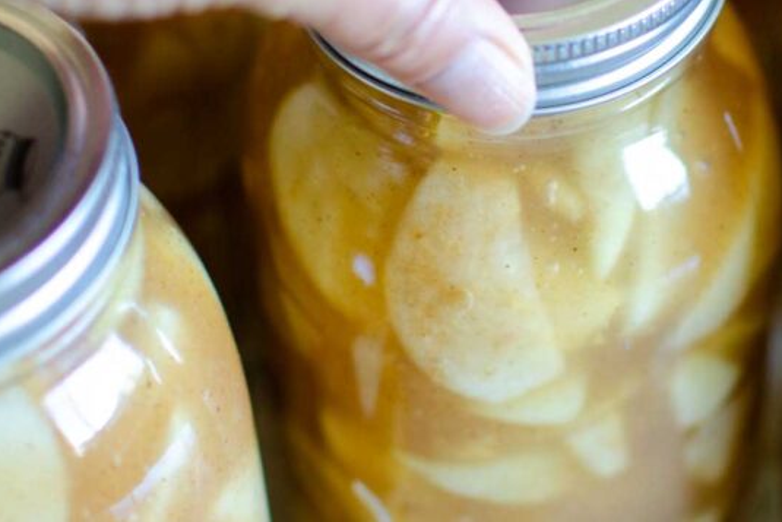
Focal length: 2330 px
the apple slice at pixel (468, 288) estimated length: 4.1 cm.
the apple slice at pixel (468, 288) breadth: 2.5 cm.
